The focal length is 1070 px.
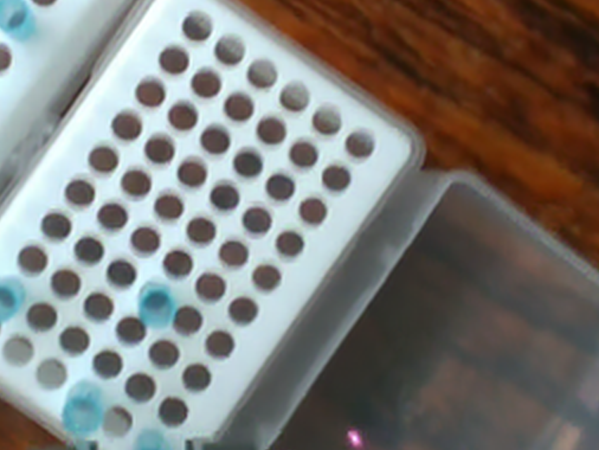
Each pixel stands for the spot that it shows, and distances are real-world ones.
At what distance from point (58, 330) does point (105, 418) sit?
2.6 cm

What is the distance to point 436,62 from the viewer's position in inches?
13.42

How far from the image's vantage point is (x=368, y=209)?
0.28 m

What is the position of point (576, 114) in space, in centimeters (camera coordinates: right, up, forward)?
(8.6, 3.5, 34.8)

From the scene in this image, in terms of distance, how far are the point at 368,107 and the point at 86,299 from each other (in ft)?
0.29

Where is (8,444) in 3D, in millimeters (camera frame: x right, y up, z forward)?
(-89, -67, 324)

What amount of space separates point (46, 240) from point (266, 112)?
0.216 feet

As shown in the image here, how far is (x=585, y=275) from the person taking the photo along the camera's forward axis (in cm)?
34.9

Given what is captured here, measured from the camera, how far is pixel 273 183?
27.9 cm

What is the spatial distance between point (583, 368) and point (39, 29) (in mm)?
198

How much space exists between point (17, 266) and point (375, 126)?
0.10 metres

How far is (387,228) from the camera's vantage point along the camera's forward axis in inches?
11.53

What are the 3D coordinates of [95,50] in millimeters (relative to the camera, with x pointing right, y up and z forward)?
(-54, 46, 278)

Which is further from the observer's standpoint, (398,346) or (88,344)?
(398,346)

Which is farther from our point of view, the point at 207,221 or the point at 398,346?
the point at 398,346

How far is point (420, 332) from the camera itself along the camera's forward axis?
34.1 cm

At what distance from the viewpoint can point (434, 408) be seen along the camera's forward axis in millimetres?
343

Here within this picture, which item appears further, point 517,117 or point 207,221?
point 517,117

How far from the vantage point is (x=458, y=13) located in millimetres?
341

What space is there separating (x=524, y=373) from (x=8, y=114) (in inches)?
7.07

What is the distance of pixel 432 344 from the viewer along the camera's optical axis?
34.2 cm
